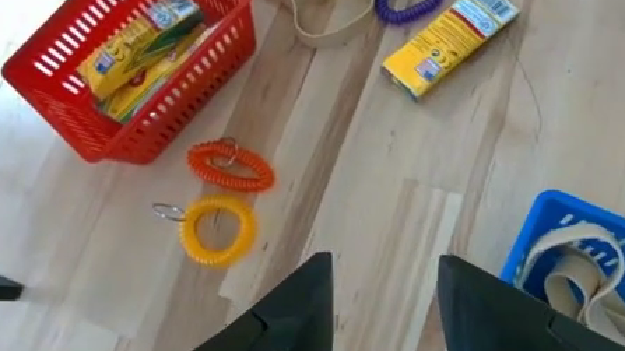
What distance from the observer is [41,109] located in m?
0.310

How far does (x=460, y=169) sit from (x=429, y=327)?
4.04 inches

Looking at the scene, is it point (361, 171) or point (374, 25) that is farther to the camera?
point (374, 25)

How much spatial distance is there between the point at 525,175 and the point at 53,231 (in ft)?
1.106

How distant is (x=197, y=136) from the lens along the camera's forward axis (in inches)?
13.53

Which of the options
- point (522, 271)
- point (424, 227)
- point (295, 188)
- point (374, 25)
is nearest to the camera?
point (522, 271)

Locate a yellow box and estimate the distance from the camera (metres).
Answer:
[448,41], 0.305 metres

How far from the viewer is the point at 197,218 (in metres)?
0.321

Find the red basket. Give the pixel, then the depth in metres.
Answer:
(73, 42), 0.350 metres

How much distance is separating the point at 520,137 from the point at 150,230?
0.262 m

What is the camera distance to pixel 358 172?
1.006ft

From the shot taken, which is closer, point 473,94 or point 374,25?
point 473,94

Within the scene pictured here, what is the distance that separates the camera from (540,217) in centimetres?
21.9

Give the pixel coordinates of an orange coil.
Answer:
(232,167)

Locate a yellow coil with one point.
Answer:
(216, 230)

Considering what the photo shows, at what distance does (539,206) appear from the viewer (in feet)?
0.714

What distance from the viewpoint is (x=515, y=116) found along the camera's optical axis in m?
0.294

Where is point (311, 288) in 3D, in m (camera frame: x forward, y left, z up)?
(0.083, 0.000, -0.021)

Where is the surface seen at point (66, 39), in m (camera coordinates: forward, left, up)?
(0.346, 0.179, 0.099)

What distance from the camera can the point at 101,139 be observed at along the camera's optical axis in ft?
1.090
